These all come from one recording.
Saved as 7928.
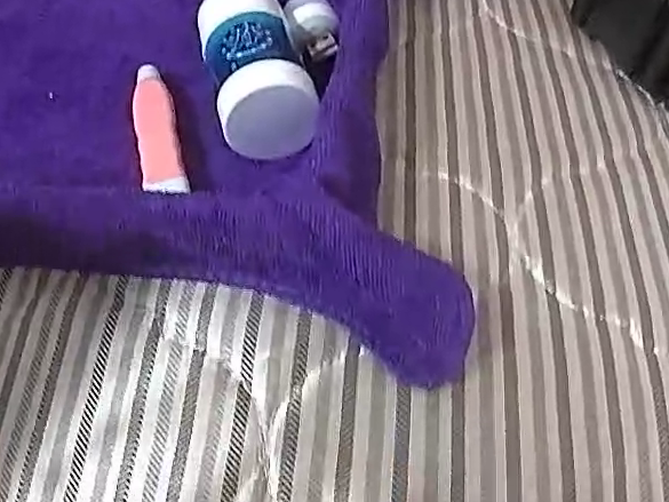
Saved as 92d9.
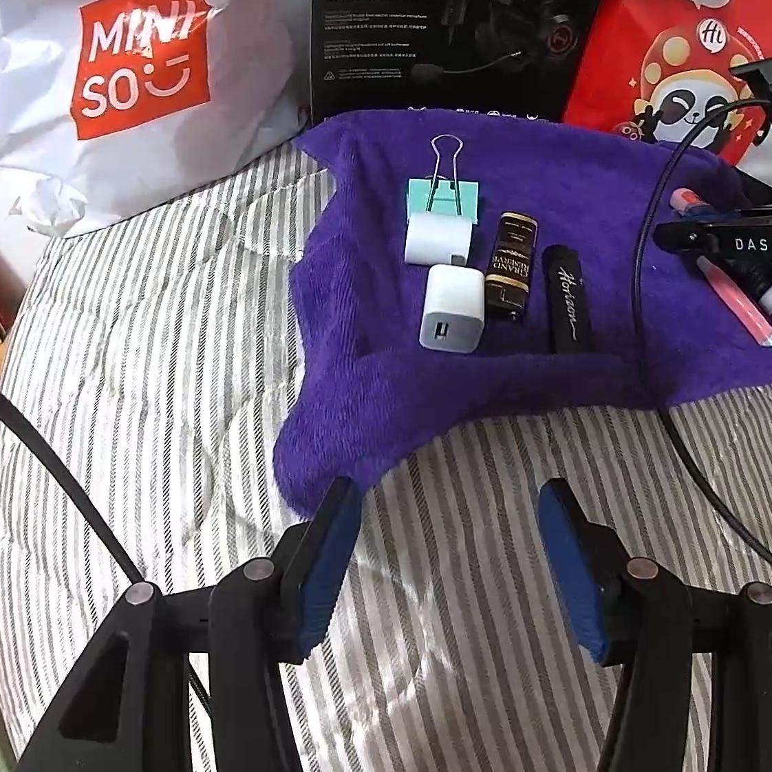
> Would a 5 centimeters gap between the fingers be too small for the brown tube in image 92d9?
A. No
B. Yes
A
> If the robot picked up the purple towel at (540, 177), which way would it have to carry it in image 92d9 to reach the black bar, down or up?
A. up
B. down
B
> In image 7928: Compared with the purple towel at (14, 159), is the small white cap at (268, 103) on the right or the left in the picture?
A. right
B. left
A
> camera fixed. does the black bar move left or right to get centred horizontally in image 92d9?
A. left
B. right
A
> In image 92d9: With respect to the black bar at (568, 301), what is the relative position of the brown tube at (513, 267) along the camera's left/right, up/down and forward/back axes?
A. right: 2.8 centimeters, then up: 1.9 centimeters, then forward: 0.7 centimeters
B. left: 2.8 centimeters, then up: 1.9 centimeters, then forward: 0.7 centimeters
B
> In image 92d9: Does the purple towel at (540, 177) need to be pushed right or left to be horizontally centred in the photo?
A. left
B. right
A
